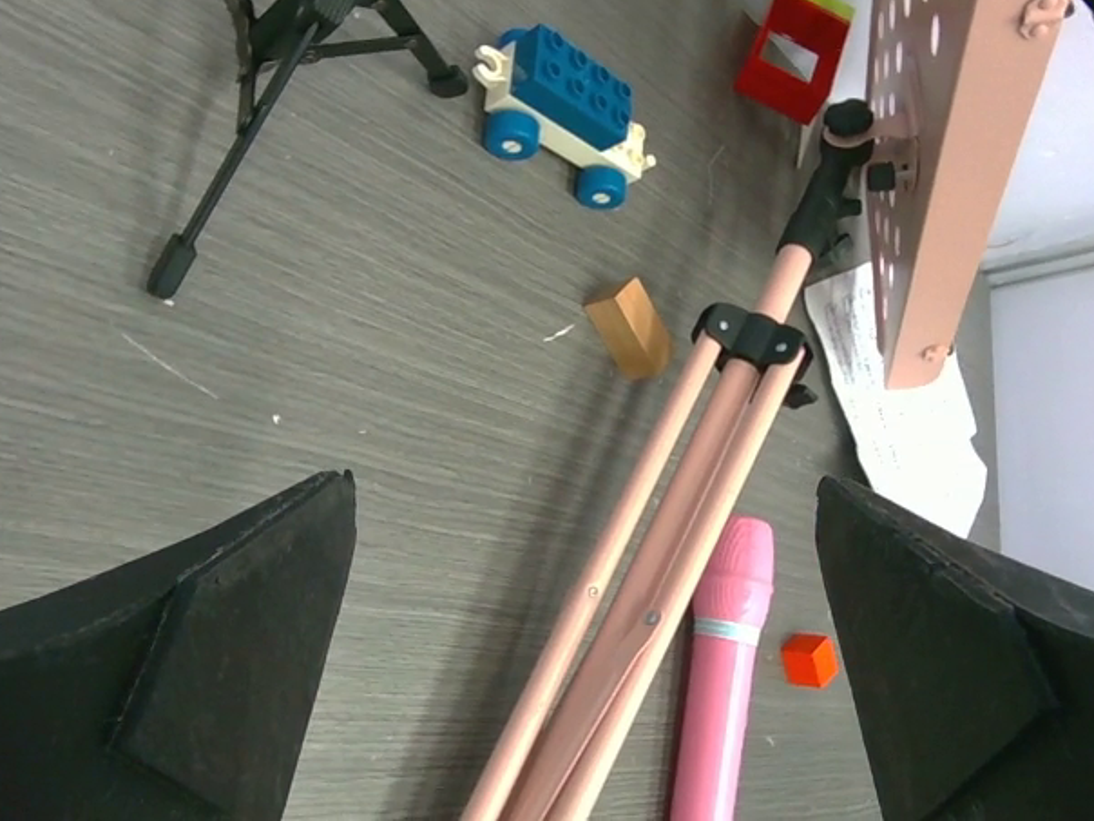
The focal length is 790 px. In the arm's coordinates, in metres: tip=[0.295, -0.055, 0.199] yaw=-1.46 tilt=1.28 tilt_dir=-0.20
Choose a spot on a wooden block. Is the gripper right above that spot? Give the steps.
Wooden block: at (625, 318)
Spot straight below the gripper: (208, 538)
Offset right in the picture ≈ 0.188 m
Offset up in the picture ≈ 0.126 m
Picture right, in the arm's axes = (cos(yaw), sin(yaw)) = (cos(-1.46), sin(-1.46)) = (0.111, -0.994)
Picture up, in the arm's axes = (-sin(yaw), cos(yaw)) = (0.994, 0.111)
Move = offset right × picture right + offset up × picture up = 0.188 × (0.111, -0.994) + 0.126 × (0.994, 0.111) = (0.146, -0.173) m
Goal = tip + move = (0.295, -0.055) + (0.146, -0.173) = (0.441, -0.228) m
Length of the move = √(0.146² + (-0.173)²) = 0.226 m
Lined up (within 0.02 m)? 0.226 ≥ 0.02, so no
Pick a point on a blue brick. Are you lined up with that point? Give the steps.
Blue brick: at (566, 86)
Spot straight below the gripper: (208, 538)
Offset right in the picture ≈ 0.116 m
Offset up in the picture ≈ 0.217 m
Picture right, in the arm's axes = (cos(yaw), sin(yaw)) = (cos(-1.46), sin(-1.46)) = (0.111, -0.994)
Picture up, in the arm's axes = (-sin(yaw), cos(yaw)) = (0.994, 0.111)
Move = offset right × picture right + offset up × picture up = 0.116 × (0.111, -0.994) + 0.217 × (0.994, 0.111) = (0.229, -0.091) m
Goal = tip + move = (0.295, -0.055) + (0.229, -0.091) = (0.524, -0.146) m
Length of the move = √(0.229² + (-0.091)²) = 0.246 m
Lined up (within 0.02 m)? 0.246 ≥ 0.02, so no
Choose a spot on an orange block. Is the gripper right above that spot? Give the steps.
Orange block: at (806, 649)
Spot straight below the gripper: (208, 538)
Offset right in the picture ≈ 0.377 m
Offset up in the picture ≈ -0.049 m
Picture right, in the arm's axes = (cos(yaw), sin(yaw)) = (cos(-1.46), sin(-1.46)) = (0.111, -0.994)
Picture up, in the arm's axes = (-sin(yaw), cos(yaw)) = (0.994, 0.111)
Move = offset right × picture right + offset up × picture up = 0.377 × (0.111, -0.994) + (-0.049) × (0.994, 0.111) = (-0.007, -0.380) m
Goal = tip + move = (0.295, -0.055) + (-0.007, -0.380) = (0.288, -0.435) m
Length of the move = √((-0.007)² + (-0.380)²) = 0.380 m
Lined up (within 0.02 m)? 0.380 ≥ 0.02, so no
